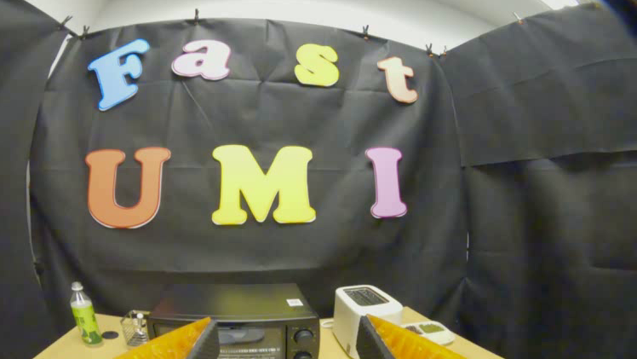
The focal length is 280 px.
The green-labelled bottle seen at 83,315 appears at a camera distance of 0.415 m.
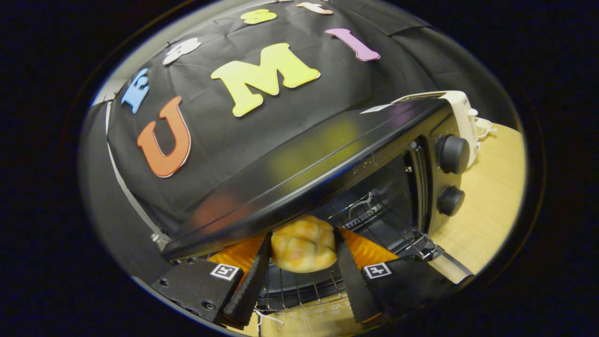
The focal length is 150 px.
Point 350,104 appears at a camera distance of 0.460 m.
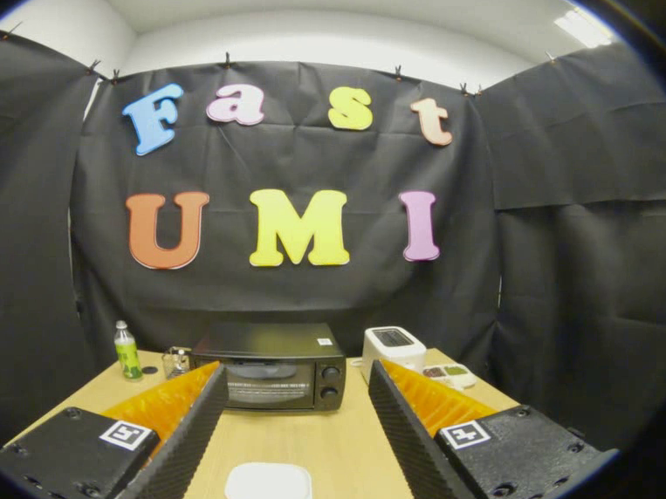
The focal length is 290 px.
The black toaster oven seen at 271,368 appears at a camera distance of 0.520 m.
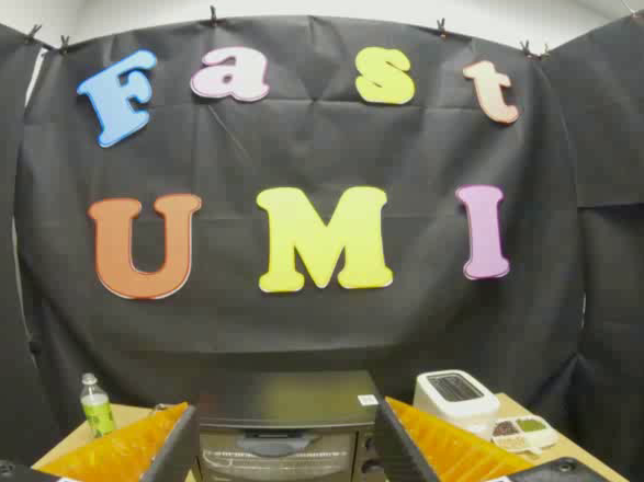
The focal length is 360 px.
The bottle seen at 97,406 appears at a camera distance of 0.543 m.
